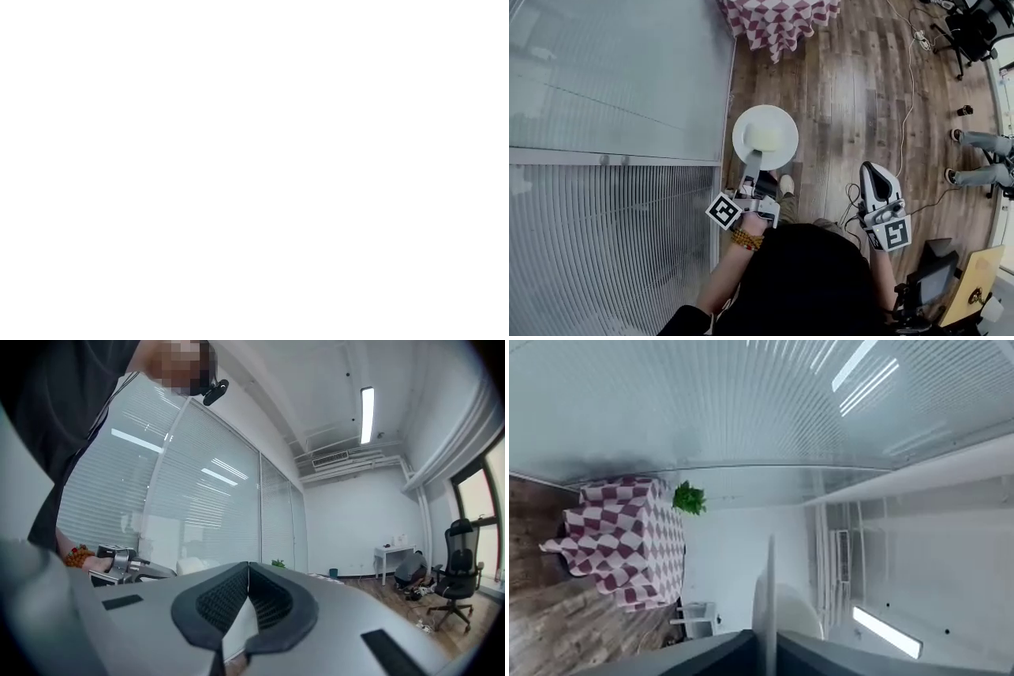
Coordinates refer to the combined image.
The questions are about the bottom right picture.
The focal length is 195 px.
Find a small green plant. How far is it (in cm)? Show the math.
Location: (690, 498)
Endpoints: (673, 497), (705, 497)
Apparent size = 705 - 673 = 32 px
Real size ≈ 18.5 cm
Depth = focal length * real size / apparent size = 195 * 18.5 / 32 = 112.7 cm
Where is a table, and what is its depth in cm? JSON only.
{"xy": [618, 538], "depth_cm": 78.3}
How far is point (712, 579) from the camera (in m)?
3.558
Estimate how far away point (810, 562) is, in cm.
392.1
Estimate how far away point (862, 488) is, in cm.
204.9
